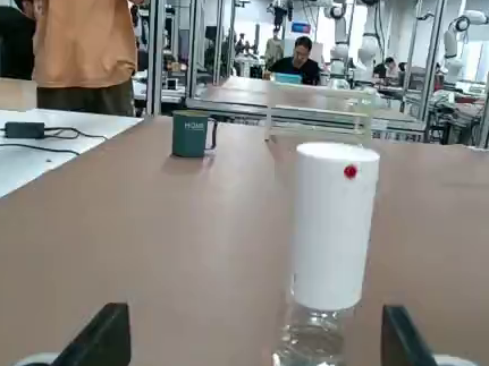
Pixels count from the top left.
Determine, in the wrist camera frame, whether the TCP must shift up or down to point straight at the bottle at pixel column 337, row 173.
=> Up
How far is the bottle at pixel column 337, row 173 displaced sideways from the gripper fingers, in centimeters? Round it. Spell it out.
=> Right: four centimetres
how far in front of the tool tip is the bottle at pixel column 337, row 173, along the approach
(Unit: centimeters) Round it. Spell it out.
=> Fourteen centimetres
